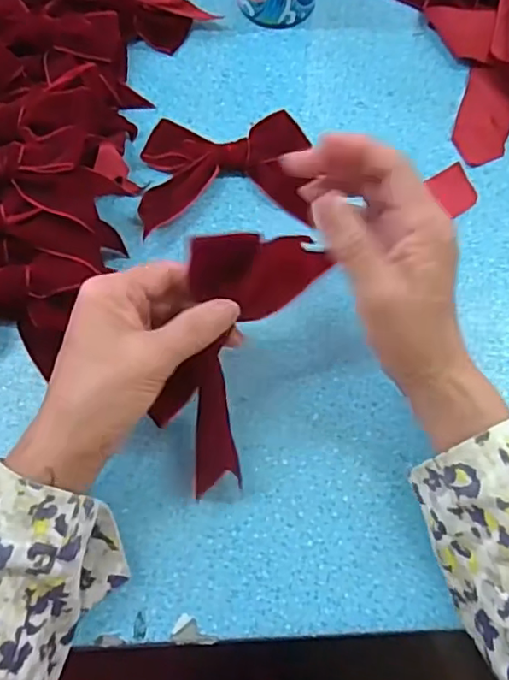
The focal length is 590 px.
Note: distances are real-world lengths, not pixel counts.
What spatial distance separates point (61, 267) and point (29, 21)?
8.42 inches

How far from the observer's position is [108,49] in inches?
16.93

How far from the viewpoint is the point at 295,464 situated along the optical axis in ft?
1.166

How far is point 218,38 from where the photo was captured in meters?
0.470

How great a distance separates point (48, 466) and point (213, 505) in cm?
11.1

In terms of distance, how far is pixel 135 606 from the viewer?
0.326 m

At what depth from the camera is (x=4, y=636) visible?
10.57 inches

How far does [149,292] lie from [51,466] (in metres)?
0.099

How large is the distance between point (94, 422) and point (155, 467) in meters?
0.085

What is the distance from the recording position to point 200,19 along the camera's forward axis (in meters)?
0.471

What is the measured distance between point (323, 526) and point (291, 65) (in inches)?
13.63

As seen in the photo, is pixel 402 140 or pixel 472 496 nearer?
pixel 472 496

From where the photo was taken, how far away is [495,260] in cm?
40.8

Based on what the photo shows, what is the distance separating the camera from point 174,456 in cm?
35.3

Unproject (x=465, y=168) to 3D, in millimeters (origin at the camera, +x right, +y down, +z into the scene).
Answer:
(151, -123, 430)

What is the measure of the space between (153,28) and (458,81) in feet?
0.796

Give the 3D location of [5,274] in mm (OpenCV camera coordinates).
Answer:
(-153, -40, 351)

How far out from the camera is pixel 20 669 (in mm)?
276

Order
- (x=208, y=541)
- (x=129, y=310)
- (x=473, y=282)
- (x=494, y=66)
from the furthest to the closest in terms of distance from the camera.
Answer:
(x=494, y=66), (x=473, y=282), (x=208, y=541), (x=129, y=310)

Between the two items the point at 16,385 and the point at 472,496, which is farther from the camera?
the point at 16,385

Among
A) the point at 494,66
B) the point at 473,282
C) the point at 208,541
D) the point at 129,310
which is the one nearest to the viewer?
the point at 129,310

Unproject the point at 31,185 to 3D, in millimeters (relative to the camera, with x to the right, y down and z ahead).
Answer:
(-146, -101, 374)
